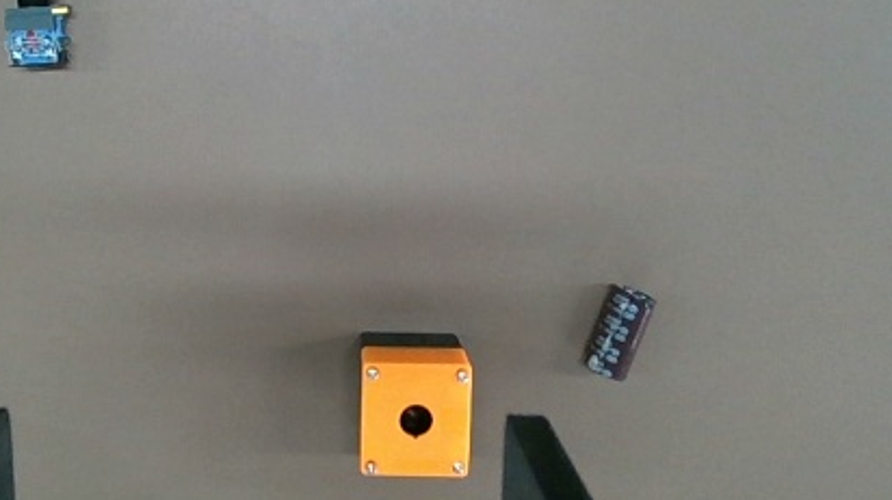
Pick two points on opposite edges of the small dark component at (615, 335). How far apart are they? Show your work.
True size ≈ 6.4 cm
Opposite edges: (600, 375), (634, 291)
Apparent size = √((634 − 600)² + (375 − 291)²) = 91 px
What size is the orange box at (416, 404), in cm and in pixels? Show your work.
True size ≈ 9.3 cm
Opposite edges: (416, 334), (416, 475)
Apparent size = 475 − 334 = 141 px
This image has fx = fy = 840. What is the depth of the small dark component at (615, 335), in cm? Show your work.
Distance = focal length × true size / apparent size = 840 × 6.4 / 91 = 59.1 cm
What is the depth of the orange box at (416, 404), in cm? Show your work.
Distance = focal length × true size / apparent size = 840 × 9.3 / 141 = 55.4 cm
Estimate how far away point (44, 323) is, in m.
0.62
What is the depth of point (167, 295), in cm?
61.3
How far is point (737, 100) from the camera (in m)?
0.59
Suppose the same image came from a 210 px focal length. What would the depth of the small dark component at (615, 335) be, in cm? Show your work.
Distance = focal length × true size / apparent size = 210 × 6.4 / 91 = 14.8 cm
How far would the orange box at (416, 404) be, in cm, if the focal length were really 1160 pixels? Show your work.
Distance = focal length × true size / apparent size = 1160 × 9.3 / 141 = 76.5 cm
